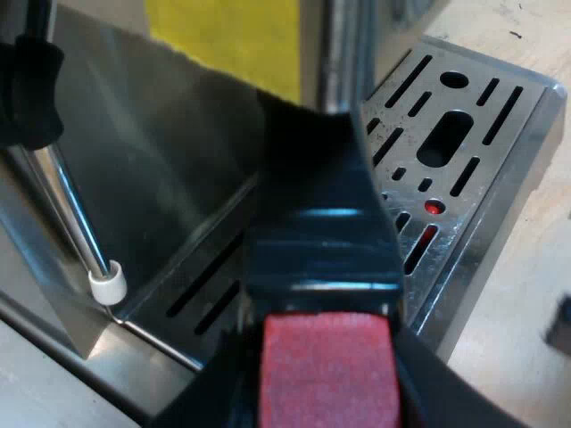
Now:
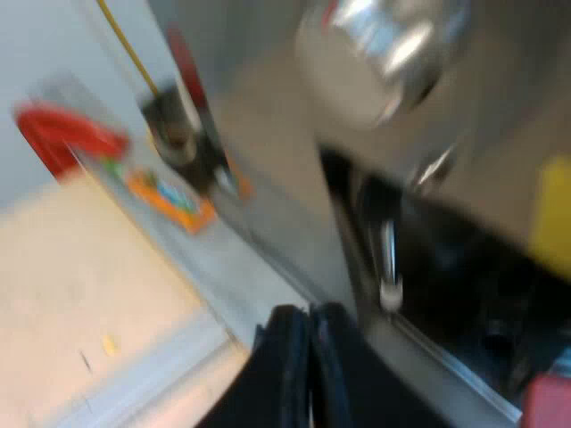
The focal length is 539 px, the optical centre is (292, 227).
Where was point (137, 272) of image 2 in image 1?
out of view
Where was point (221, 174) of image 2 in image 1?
out of view
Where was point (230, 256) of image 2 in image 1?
out of view
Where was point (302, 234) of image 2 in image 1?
out of view
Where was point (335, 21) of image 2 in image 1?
out of view
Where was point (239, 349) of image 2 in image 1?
out of view
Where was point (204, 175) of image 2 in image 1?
out of view
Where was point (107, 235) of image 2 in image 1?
out of view
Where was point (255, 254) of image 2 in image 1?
out of view
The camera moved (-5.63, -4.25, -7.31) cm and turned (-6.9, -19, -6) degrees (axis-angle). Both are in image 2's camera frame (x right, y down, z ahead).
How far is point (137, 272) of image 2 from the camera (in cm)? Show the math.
Same point in image 1: out of view, so can't triangulate
Depth by eye ≈ 46.0 cm
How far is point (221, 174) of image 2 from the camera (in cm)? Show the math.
Same point in image 1: out of view, so can't triangulate
Depth by eye ≈ 42.3 cm
